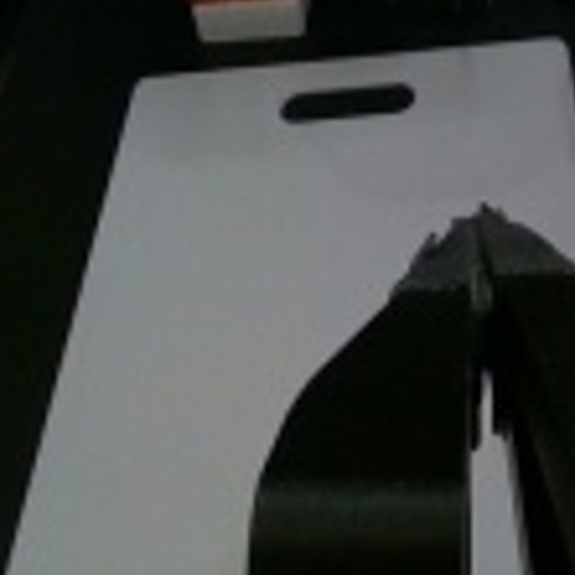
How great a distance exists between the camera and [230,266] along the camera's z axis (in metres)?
0.451

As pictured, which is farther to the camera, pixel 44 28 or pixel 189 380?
pixel 44 28

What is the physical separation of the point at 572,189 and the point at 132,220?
250 millimetres

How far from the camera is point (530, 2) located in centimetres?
52.7

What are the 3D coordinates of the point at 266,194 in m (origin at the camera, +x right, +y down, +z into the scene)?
(-0.011, -0.041, 0.476)

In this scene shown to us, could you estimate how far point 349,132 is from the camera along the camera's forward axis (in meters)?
0.490

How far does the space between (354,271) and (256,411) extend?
0.251 ft

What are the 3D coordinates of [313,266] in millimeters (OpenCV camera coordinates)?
(14, -9, 440)

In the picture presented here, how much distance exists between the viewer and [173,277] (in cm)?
45.6

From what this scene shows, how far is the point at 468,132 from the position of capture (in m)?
0.469

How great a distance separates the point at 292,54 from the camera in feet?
1.787

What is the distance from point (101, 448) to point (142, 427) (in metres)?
0.019

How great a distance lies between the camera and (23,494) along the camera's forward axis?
15.94 inches

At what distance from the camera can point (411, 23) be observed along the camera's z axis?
53.6cm

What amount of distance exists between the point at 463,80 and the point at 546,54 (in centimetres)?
5.6

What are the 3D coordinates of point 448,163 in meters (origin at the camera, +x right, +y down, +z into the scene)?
(0.092, -0.053, 0.460)

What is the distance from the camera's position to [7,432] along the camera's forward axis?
42.7 cm

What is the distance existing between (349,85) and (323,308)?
0.454 ft

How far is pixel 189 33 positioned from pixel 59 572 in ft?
0.984
